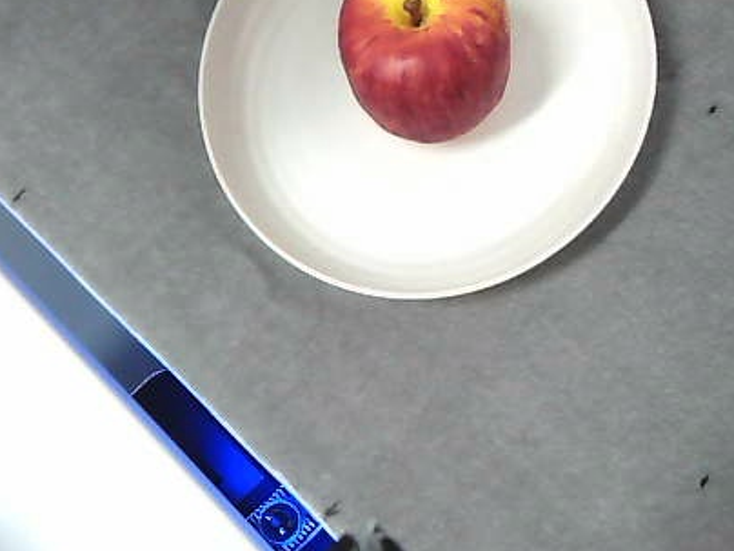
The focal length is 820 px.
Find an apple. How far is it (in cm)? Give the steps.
Pixel: (422, 22)
Edge pixels: (340, 50), (509, 50)
Apparent span = 509 − 340 = 169 px
True span ≈ 6.7 cm
Depth = focal length × true span / apparent span = 820 × 6.7 / 169 = 32.5 cm
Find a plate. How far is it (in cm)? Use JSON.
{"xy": [378, 213], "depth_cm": 37.6}
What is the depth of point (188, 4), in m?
0.403
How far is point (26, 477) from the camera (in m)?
0.385
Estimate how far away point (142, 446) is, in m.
0.382
